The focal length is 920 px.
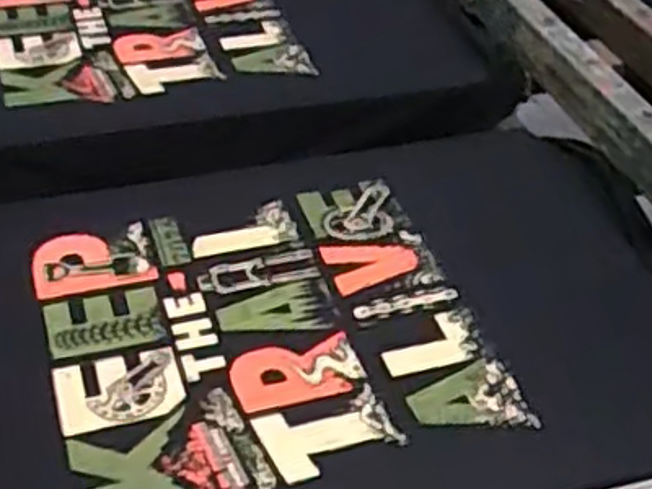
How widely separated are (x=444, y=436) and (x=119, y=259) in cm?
31.2

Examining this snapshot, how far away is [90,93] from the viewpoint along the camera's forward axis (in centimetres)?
98.1

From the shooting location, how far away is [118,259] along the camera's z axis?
0.80m

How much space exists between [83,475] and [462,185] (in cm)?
51.0

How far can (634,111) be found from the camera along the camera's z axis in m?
0.99

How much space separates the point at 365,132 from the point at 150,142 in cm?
24.8

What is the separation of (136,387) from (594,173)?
58.8 cm

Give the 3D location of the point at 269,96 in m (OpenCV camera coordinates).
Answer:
(-0.063, -0.165, 1.014)

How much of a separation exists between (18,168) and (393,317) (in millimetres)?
397

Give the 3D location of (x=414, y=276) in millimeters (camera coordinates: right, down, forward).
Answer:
(78, 27, 835)

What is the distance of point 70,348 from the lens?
2.391 feet

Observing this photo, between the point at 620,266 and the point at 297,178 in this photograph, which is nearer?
the point at 297,178

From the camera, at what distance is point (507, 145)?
1017mm

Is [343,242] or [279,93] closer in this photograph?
[343,242]

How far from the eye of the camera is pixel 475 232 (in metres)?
0.98

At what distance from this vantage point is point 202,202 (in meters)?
0.87

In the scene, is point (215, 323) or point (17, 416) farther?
point (215, 323)

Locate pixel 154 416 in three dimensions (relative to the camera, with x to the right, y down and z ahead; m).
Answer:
(-0.130, 0.129, 0.696)

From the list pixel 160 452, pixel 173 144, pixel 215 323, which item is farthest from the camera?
pixel 173 144

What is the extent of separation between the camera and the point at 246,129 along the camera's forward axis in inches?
38.65

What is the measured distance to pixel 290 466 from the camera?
0.68 metres

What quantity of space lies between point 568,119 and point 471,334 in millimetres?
466

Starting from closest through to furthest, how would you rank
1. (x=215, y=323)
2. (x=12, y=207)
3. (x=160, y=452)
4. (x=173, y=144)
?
(x=160, y=452) → (x=215, y=323) → (x=12, y=207) → (x=173, y=144)
